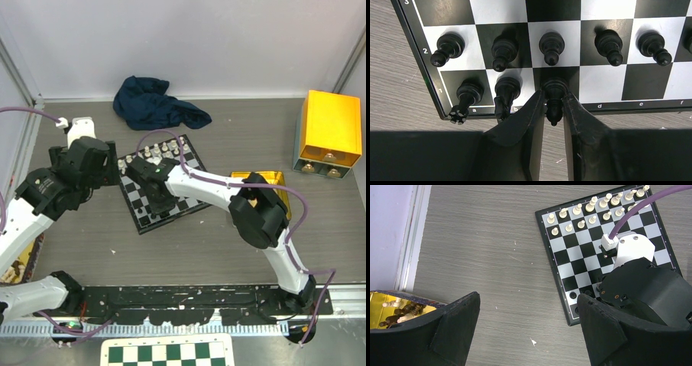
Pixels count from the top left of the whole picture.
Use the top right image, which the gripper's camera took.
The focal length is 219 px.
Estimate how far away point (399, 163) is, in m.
0.031
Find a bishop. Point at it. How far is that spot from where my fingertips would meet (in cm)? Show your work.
Where the fingertips would meet: at (552, 95), depth ≈ 14.9 cm
Bishop: at (554, 91), depth ≈ 14.5 cm
Ahead = object depth - fingertip depth = 14.5 - 14.9 = -0.4 cm
Right of the fingertips ≈ 0.1 cm
Down from the fingertips ≈ -0.3 cm
Total distance = √(ahead² + right² + down²) = √((-0.4)² + 0.1² + (-0.3)²) = 0.5 cm
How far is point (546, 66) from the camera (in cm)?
14.6
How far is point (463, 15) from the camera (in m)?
0.127
